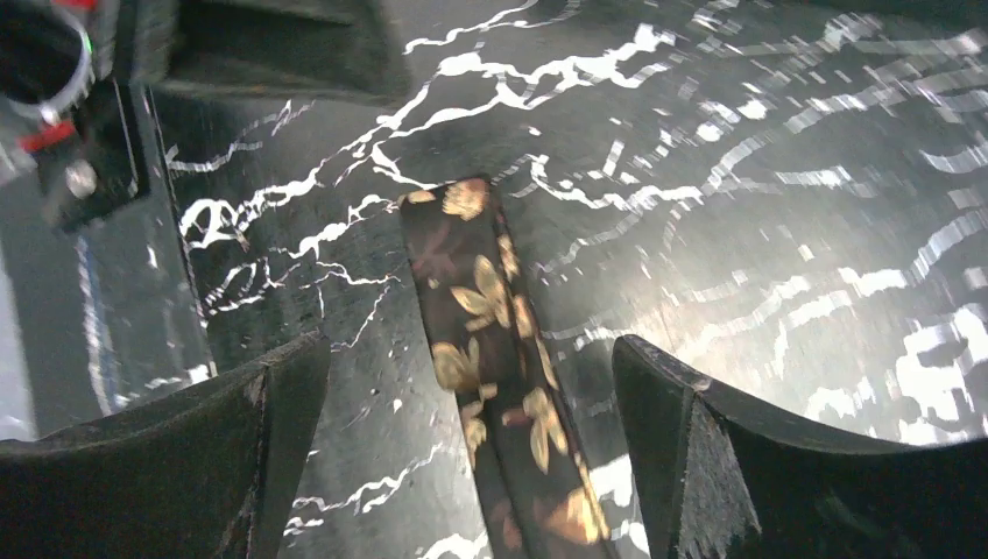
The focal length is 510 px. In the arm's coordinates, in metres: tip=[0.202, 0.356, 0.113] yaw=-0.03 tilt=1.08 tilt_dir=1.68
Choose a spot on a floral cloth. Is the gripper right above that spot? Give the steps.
Floral cloth: pixel (543, 517)
Spot straight below the gripper: (506, 353)
Offset right in the image: about 0.009 m
Offset up in the image: about -0.069 m
Image right, in the arm's axes = (cos(yaw), sin(yaw)) = (cos(-0.03), sin(-0.03)) = (1.000, -0.030)
Image up, in the arm's axes = (-sin(yaw), cos(yaw)) = (0.030, 1.000)
Move = offset right * image right + offset up * image up = 0.009 * (1.000, -0.030) + (-0.069) * (0.030, 1.000) = (0.007, -0.069) m
Target = tip + move = (0.202, 0.356) + (0.007, -0.069) = (0.209, 0.287) m
Length of the move = sqrt(0.007^2 + (-0.069)^2) = 0.069 m
Lined up (within 0.02 m)? 0.069 >= 0.02, so no
